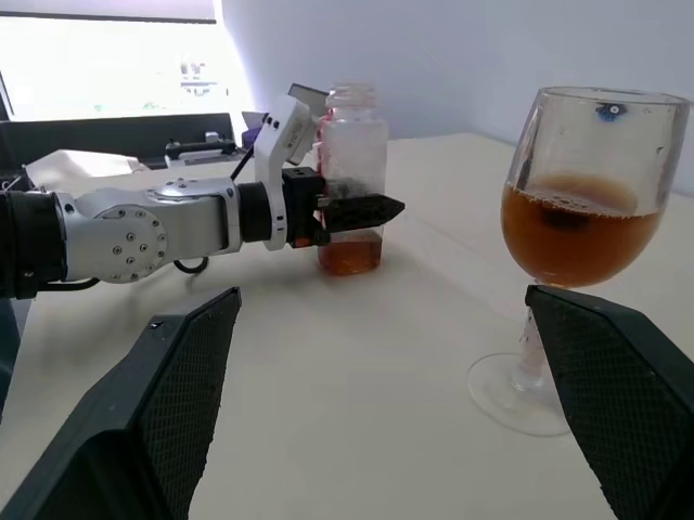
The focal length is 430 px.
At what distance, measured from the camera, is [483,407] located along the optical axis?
0.792 ft

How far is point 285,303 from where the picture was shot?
0.331 meters

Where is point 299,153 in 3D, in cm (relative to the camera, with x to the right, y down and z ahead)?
(-3.2, -8.4, 33.9)

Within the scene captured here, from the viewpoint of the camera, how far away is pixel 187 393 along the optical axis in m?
0.071

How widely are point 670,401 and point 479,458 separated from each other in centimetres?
17.2

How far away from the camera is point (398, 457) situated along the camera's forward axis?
0.211 metres

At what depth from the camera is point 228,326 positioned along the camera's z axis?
0.094 metres

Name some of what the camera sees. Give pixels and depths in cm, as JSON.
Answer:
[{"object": "drink", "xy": [349, 255], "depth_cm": 37.2}]

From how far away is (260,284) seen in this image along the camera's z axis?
1.167 feet

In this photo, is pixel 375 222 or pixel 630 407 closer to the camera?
pixel 630 407

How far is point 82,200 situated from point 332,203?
17.9 cm

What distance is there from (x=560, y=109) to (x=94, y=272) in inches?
11.30

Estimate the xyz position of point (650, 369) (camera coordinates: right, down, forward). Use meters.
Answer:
(0.047, 0.017, 0.064)

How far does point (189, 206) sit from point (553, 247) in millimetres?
240

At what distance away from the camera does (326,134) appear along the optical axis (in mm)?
335

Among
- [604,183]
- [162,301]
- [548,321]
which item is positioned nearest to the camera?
[548,321]

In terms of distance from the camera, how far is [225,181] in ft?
1.100

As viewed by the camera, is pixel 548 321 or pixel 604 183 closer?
pixel 548 321
